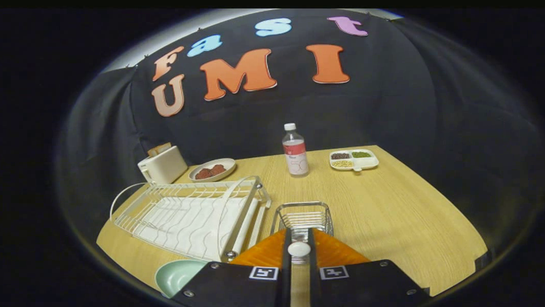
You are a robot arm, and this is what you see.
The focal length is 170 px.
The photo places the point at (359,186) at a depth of 15.3 inches.
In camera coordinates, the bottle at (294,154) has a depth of 18.1 inches.
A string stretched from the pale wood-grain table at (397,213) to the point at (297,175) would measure 12.0 inches.
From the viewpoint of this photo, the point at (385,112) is 24.4 inches away.
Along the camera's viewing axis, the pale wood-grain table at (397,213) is 10.3 inches out.
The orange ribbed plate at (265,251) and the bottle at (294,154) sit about 15.0 inches from each other.
